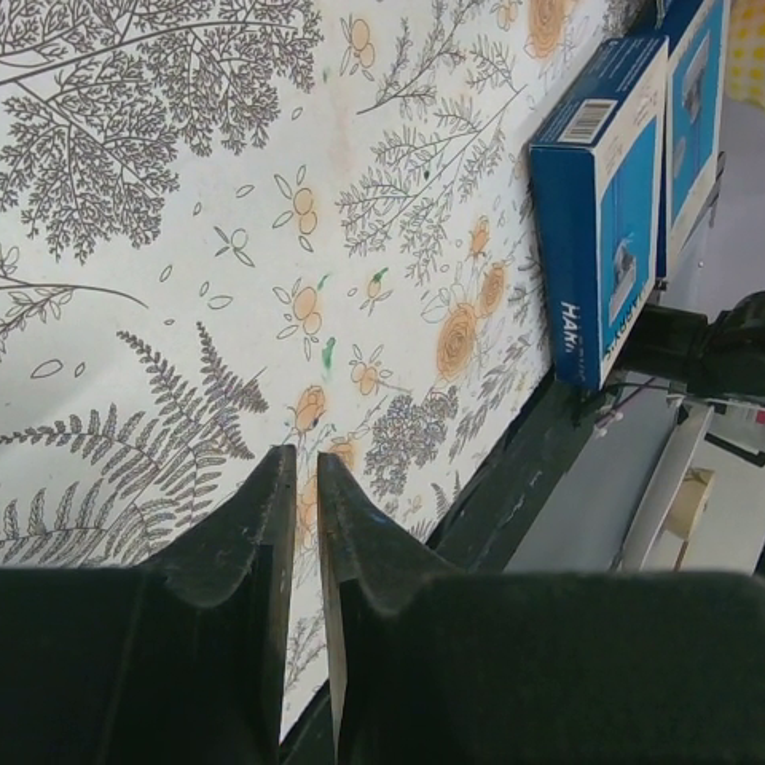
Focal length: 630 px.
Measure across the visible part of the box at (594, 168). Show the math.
Real size ~ 21.7 cm
Opposite edges: (584, 387), (601, 45)
Size in the image = sqrt((601 - 584)**2 + (387 - 45)**2) = 342 px
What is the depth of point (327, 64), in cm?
20.7
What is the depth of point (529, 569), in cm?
56.6
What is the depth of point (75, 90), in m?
0.148
